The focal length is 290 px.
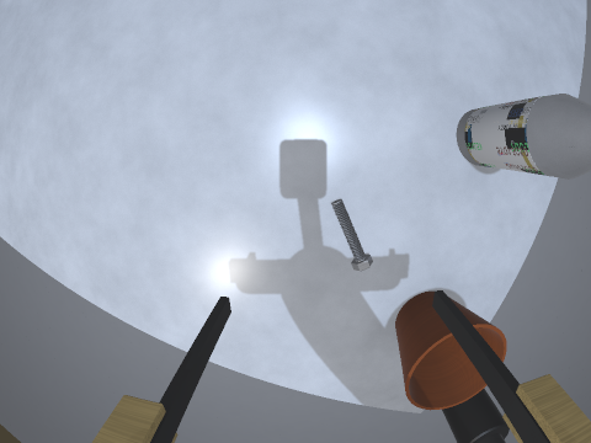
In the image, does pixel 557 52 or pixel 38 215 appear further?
pixel 38 215

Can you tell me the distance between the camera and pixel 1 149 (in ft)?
0.762

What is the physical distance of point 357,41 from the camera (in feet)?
0.664

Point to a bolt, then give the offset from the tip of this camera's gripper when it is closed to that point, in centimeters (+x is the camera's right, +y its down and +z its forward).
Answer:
(361, 256), offset (3.4, -1.4, 8.8)

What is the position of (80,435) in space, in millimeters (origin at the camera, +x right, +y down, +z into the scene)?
(-1732, 1691, 1394)

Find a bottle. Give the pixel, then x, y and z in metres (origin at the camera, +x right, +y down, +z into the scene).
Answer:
(550, 137), at (0.138, -0.046, 0.108)

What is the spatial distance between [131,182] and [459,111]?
30.3cm

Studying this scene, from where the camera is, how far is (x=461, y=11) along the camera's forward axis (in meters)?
0.187

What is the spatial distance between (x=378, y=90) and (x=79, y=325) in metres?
1.561

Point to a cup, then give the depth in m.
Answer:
(445, 362), 0.230 m

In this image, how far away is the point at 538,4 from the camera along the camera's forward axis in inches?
6.75

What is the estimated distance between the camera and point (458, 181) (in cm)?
22.6

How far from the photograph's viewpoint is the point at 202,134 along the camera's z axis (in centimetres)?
22.6

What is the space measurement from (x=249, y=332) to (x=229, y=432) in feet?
4.560

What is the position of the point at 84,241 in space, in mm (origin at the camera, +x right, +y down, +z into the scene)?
(-228, 22, 254)

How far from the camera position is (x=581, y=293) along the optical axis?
3.140 ft

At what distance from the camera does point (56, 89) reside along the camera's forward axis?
0.216 m

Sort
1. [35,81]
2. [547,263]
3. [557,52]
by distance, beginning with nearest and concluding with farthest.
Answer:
[557,52] → [35,81] → [547,263]

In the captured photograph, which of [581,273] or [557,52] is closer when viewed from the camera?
[557,52]

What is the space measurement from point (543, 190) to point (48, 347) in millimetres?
2114
